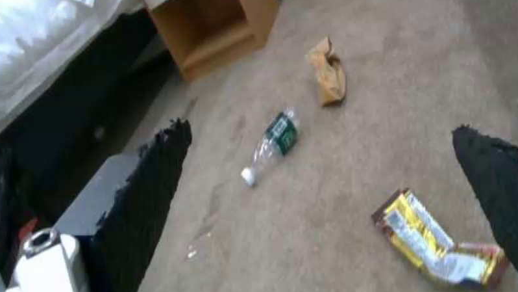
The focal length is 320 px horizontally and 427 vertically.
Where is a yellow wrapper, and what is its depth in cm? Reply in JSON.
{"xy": [430, 240], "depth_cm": 45.9}
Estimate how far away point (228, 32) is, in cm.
132.8
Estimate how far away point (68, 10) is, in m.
0.99
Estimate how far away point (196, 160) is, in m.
0.94
